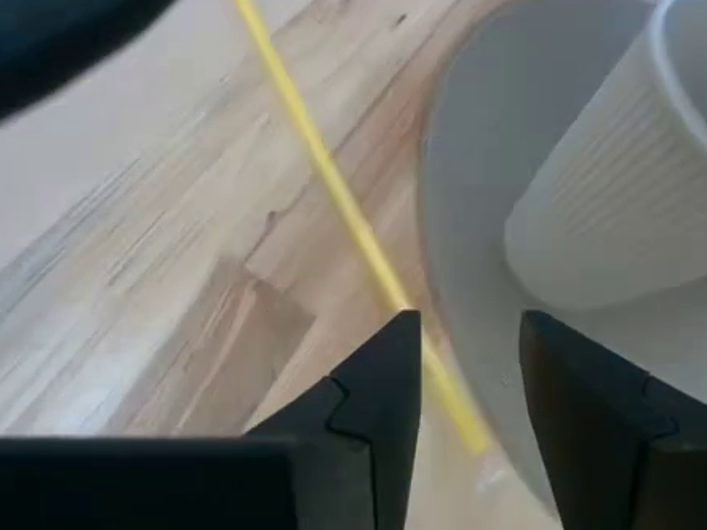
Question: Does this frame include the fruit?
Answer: no

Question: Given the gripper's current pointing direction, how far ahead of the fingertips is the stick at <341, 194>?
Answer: about 109mm

